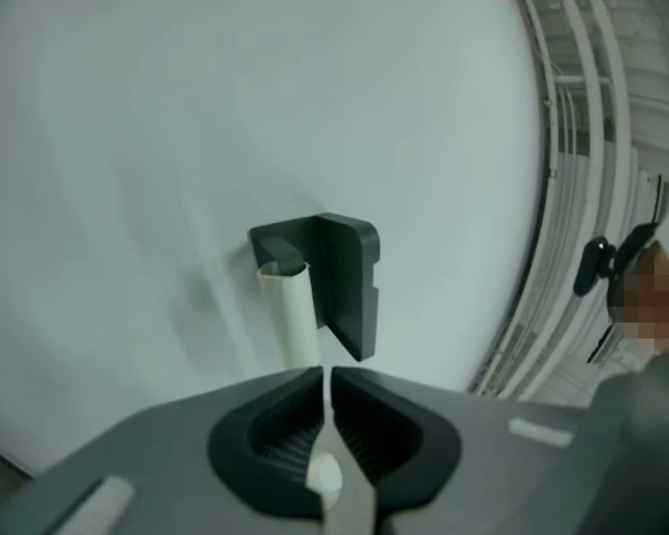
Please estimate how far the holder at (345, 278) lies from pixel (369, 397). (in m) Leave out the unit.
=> 0.139
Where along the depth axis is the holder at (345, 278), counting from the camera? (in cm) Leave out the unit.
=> 20.8
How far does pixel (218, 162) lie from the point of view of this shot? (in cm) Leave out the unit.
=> 16.2
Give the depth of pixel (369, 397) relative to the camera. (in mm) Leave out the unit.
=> 76
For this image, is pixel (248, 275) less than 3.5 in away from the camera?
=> No
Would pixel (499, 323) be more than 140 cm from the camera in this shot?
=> No
